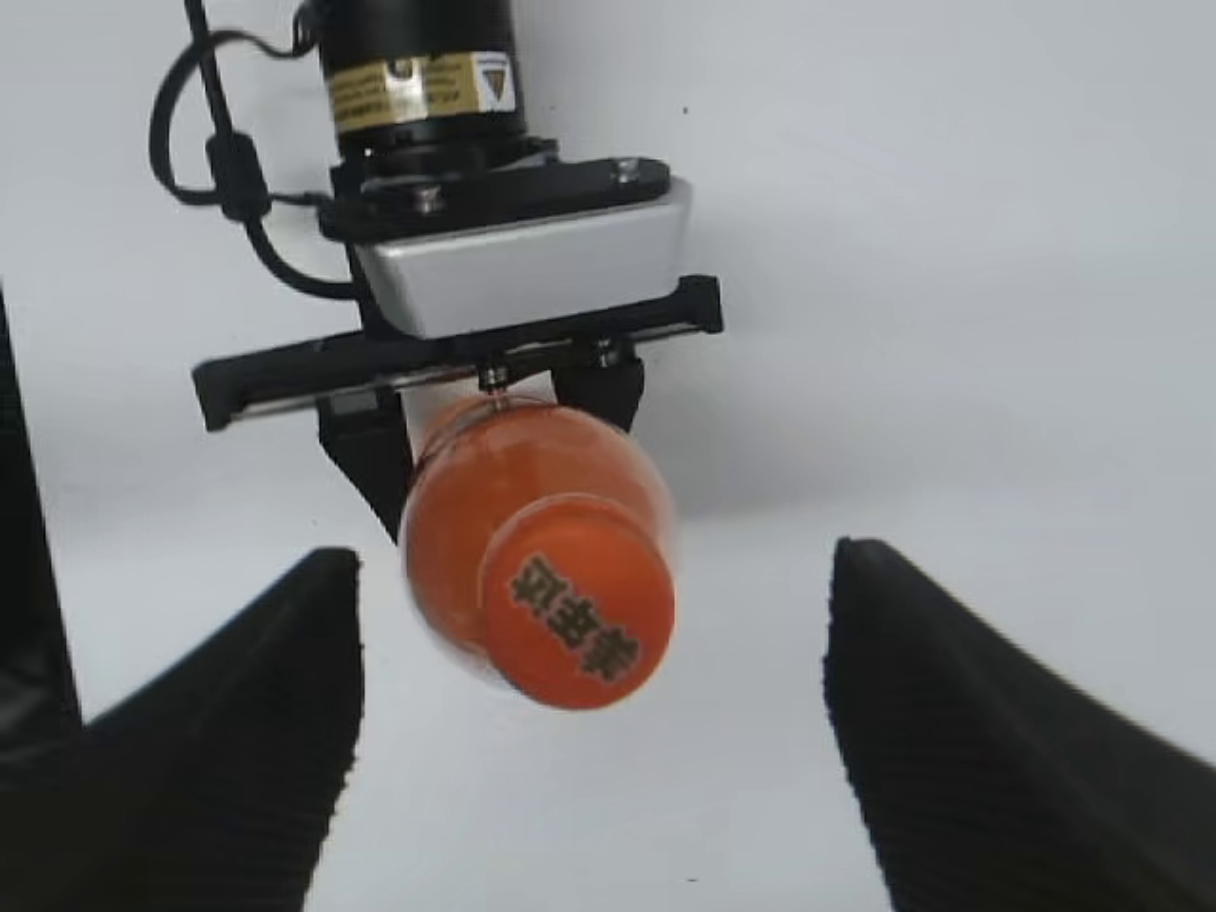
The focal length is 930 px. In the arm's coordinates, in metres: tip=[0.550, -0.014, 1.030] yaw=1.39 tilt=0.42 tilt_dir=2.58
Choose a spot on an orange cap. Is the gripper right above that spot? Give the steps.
Orange cap: pixel (574, 605)
Spot straight below the gripper: (574, 580)
Error right in the image ≈ 0.001 m
Error up in the image ≈ -0.004 m
Image right, in the arm's axes = (cos(yaw), sin(yaw)) = (cos(1.39), sin(1.39)) = (0.180, 0.984)
Image up, in the arm's axes = (-sin(yaw), cos(yaw)) = (-0.984, 0.180)
Move = error right × image right + error up × image up = 0.001 × (0.180, 0.984) + (-0.004) × (-0.984, 0.180) = (0.004, 0.000) m
Target = tip + move = (0.550, -0.014) + (0.004, 0.000) = (0.554, -0.014) m
Length of the move = √(0.004² + 0.000²) = 0.004 m
Lined up (within 0.02 m)? 0.004 < 0.02, so yes
